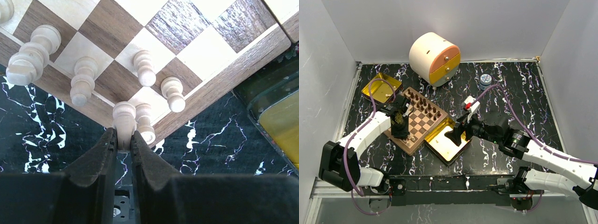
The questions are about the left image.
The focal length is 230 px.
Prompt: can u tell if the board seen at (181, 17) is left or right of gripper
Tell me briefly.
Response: Hmm, right.

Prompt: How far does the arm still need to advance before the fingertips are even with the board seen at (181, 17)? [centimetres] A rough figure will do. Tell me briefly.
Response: 5 cm ahead.

